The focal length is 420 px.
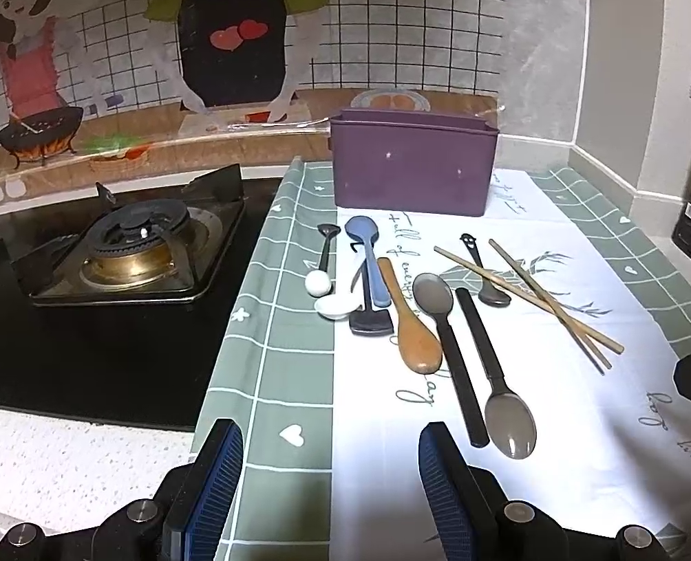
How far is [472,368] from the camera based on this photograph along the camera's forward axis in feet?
0.93

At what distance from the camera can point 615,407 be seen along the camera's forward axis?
0.24m

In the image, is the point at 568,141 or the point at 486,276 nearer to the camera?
the point at 486,276

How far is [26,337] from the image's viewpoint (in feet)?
0.99

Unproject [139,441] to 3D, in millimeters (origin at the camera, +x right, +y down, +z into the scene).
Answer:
(-128, 98, 227)

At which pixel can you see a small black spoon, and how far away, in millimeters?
[493, 296], 350 millimeters

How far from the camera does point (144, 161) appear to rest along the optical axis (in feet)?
2.05

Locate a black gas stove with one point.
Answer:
(120, 266)

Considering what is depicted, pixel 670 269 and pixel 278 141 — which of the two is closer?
pixel 670 269

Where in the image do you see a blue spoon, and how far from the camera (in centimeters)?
[369,258], 39.7 centimeters

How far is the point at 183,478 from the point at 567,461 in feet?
0.73

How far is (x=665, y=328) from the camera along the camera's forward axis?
31.0cm

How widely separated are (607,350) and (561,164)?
440 millimetres

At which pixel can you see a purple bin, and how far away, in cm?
[412,169], 46.0 cm

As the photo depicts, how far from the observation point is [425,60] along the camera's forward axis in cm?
56.1

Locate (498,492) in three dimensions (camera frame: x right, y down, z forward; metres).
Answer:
(0.034, 0.045, 0.079)

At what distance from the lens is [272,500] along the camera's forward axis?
0.645 ft

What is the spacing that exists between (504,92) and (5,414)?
0.73 metres

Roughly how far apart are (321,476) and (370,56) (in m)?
0.56

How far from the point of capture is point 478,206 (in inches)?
18.73

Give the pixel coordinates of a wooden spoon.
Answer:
[412, 328]

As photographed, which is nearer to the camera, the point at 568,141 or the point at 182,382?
the point at 182,382
